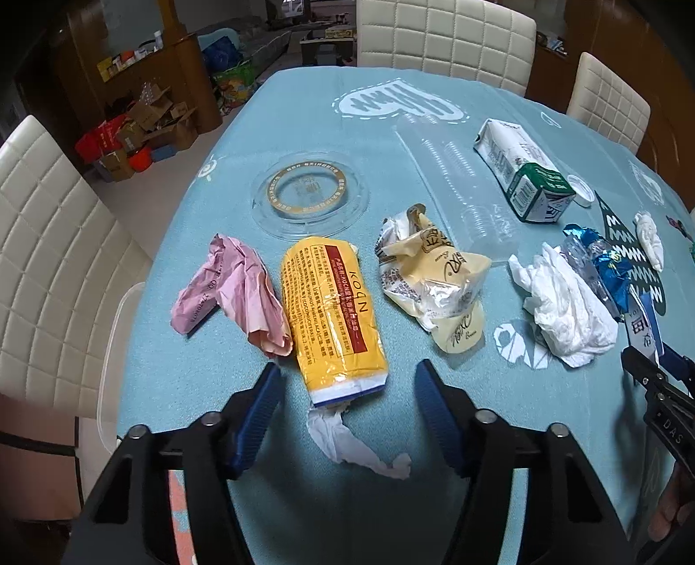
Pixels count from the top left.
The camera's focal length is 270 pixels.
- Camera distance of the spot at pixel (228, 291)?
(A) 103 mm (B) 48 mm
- (A) 103 mm
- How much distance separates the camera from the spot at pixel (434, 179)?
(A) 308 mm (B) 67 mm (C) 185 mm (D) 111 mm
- (C) 185 mm
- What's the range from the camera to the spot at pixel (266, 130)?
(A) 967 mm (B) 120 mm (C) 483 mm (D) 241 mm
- (D) 241 mm
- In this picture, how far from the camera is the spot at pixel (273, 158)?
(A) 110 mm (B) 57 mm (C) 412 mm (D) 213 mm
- (D) 213 mm
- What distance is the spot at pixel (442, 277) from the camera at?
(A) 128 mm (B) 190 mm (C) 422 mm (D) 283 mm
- (A) 128 mm
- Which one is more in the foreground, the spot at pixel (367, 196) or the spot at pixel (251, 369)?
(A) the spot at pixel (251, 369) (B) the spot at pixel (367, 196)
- (A) the spot at pixel (251, 369)
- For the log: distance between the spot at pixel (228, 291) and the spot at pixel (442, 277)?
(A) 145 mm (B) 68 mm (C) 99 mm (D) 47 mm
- (C) 99 mm
